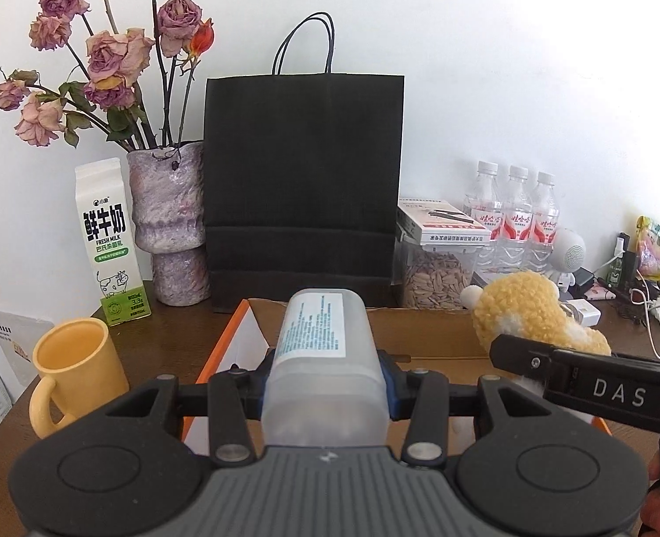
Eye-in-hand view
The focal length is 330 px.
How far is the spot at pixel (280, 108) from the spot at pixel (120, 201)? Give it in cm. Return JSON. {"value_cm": 24.2}
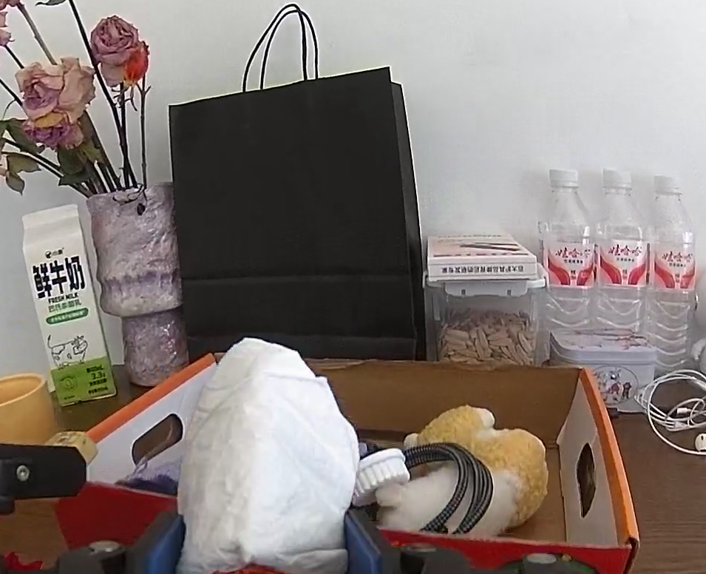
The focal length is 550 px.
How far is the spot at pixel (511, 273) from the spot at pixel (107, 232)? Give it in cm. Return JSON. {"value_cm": 43.3}
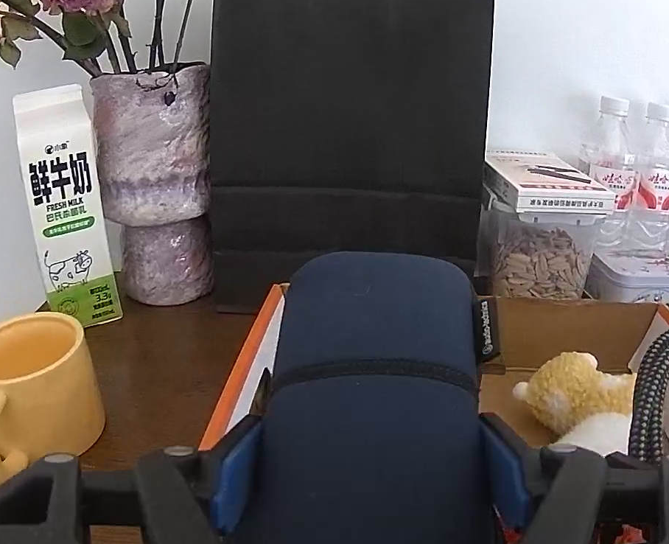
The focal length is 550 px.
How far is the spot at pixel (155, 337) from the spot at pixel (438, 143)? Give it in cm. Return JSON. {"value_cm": 31.8}
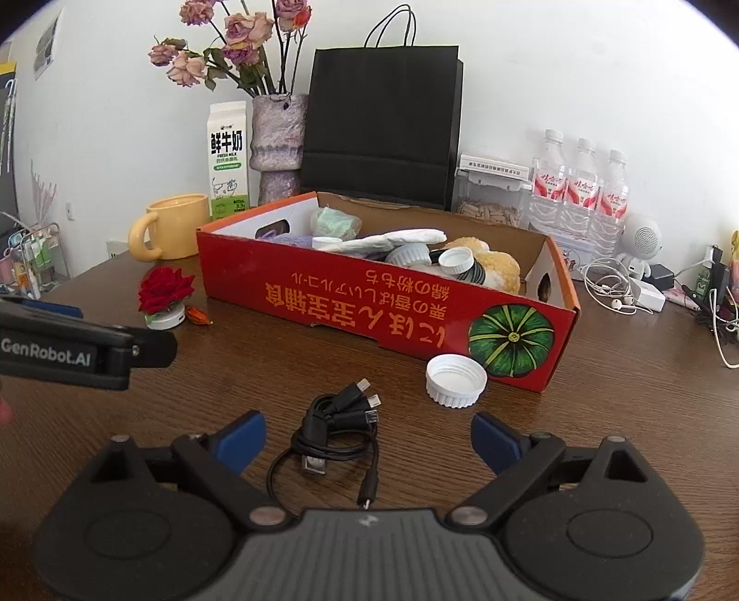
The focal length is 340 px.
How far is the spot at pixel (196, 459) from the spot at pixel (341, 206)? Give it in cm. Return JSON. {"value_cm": 44.4}
